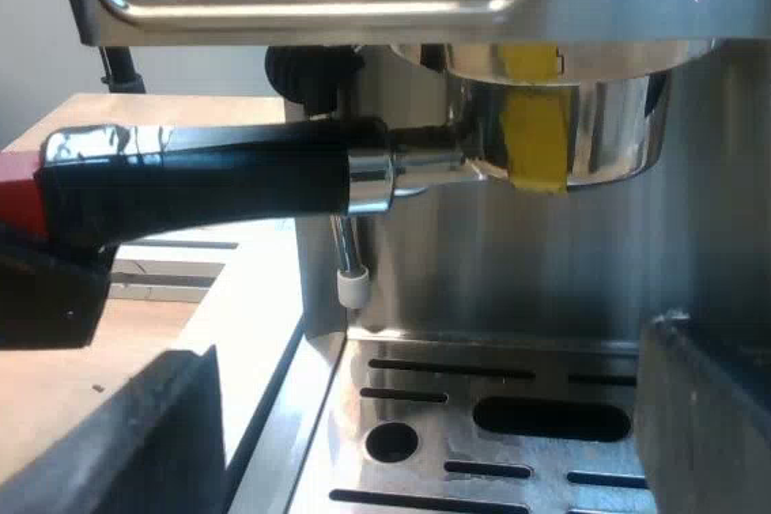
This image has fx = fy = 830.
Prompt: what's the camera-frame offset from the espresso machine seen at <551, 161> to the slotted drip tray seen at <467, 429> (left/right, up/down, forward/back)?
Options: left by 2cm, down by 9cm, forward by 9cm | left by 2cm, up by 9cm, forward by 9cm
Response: left by 2cm, down by 9cm, forward by 9cm

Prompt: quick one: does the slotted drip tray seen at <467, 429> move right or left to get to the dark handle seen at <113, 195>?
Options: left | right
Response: left

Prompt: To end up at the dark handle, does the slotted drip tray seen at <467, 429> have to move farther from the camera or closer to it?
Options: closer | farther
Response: closer

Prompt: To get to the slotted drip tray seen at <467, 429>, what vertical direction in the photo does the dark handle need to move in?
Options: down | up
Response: down

